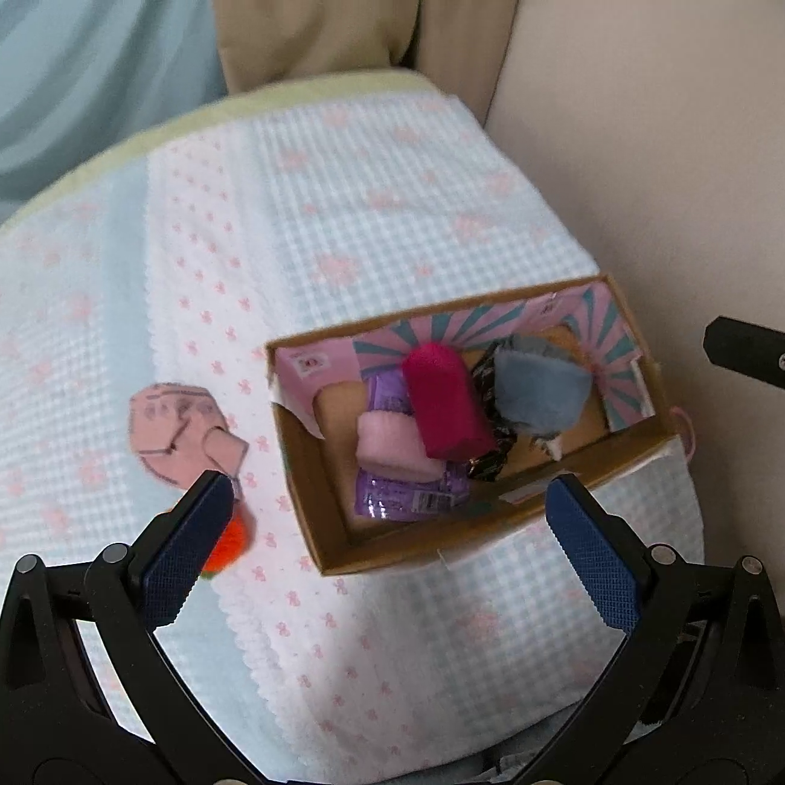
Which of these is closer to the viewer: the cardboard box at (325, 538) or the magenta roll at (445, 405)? cardboard box
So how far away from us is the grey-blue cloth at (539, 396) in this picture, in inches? 10.4
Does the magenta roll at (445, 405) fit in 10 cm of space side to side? Yes
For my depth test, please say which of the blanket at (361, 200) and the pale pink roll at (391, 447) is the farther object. blanket
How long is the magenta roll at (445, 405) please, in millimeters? 107
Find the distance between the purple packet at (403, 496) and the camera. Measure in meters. 0.317
